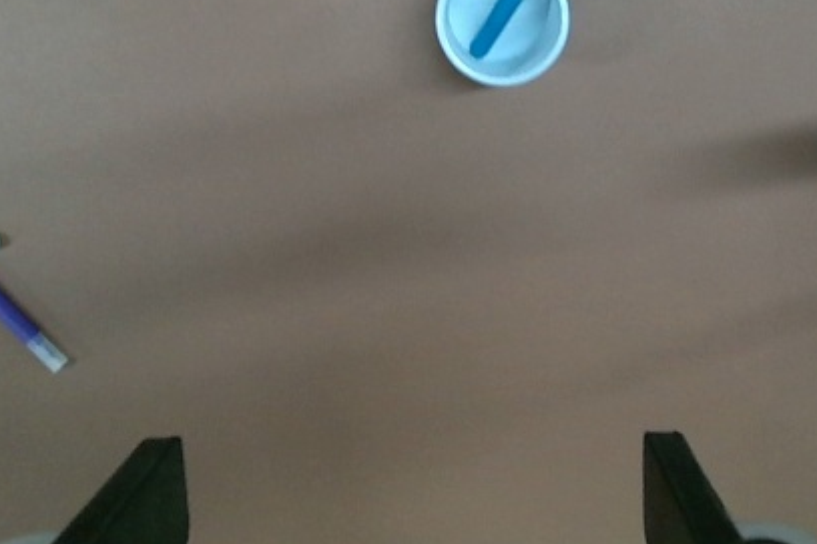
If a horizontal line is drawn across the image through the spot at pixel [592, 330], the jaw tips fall below it.
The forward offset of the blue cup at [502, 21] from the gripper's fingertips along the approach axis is 43.1 cm.
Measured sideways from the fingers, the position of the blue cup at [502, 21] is 4.2 cm to the right.
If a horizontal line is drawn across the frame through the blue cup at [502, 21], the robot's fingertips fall below it.
